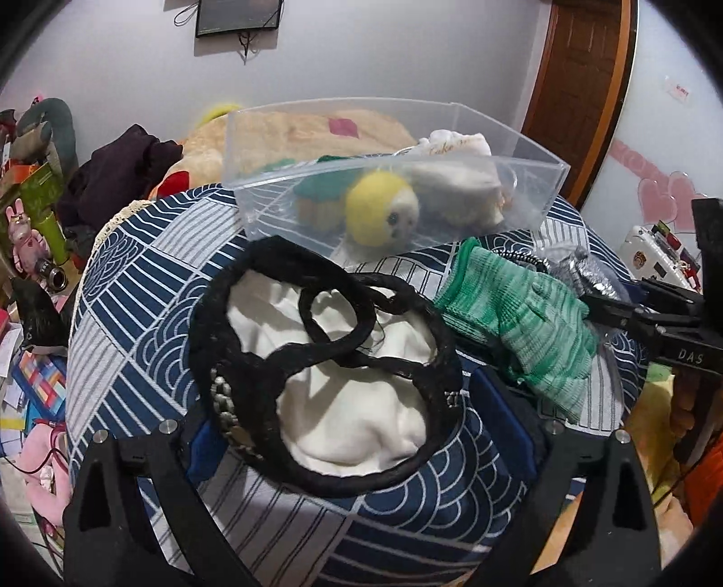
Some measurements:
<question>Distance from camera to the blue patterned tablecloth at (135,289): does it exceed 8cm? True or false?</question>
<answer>True.</answer>
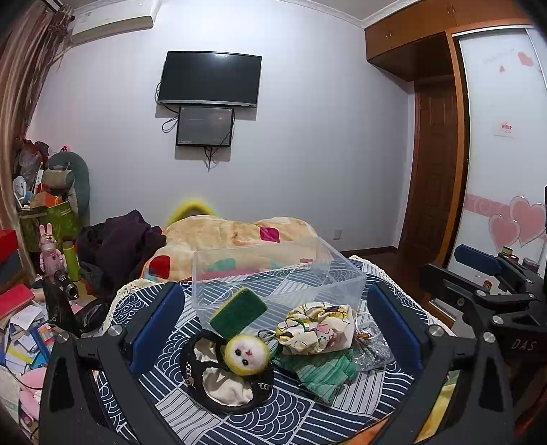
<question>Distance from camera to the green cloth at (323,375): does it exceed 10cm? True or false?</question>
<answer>True.</answer>
